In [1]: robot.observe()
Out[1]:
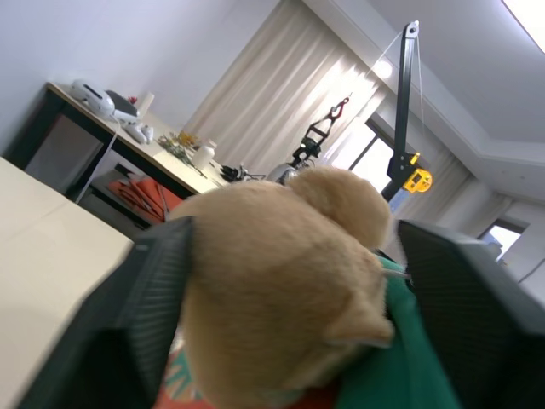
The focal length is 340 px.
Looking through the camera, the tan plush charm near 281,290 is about 9.4 cm away.
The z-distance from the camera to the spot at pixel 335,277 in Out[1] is 9.6 cm.
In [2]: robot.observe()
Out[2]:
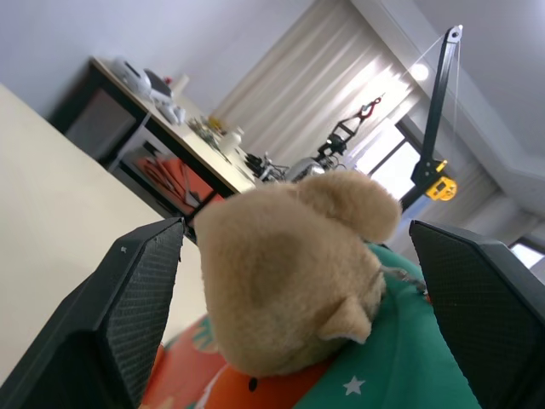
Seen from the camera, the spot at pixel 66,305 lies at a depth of 6.2 cm.
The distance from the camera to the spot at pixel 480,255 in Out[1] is 7.7 cm.
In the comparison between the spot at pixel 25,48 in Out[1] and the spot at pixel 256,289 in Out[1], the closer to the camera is the spot at pixel 256,289 in Out[1].
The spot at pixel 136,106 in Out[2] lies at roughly 111.3 cm from the camera.
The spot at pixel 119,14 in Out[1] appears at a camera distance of 106.5 cm.
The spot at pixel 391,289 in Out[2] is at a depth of 15.3 cm.
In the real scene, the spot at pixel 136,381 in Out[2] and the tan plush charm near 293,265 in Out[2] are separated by 6.5 cm, point to point.
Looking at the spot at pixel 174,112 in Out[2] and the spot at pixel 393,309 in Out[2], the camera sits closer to the spot at pixel 393,309 in Out[2].
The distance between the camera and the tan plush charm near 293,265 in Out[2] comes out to 12.2 cm.
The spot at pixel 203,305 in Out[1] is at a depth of 9.8 cm.
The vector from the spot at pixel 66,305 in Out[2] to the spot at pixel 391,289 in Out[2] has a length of 13.1 cm.
